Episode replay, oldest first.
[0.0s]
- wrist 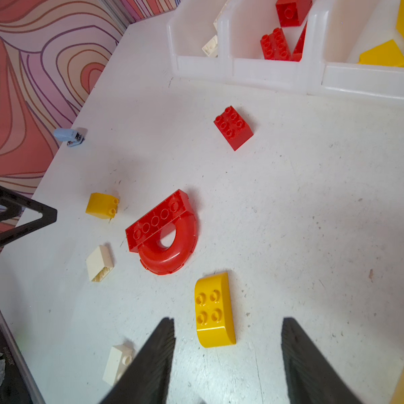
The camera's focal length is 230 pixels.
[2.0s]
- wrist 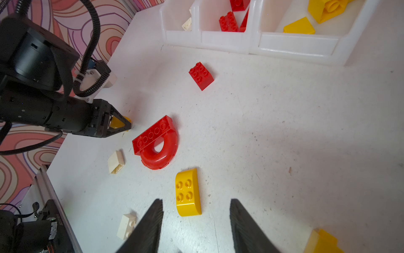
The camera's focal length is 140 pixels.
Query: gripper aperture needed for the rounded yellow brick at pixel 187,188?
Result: 1.4 inches
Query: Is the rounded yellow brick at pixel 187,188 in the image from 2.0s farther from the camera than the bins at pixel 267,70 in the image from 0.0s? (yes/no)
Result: no
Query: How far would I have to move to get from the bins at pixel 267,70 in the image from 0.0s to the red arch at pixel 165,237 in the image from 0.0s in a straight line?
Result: 9.3 inches
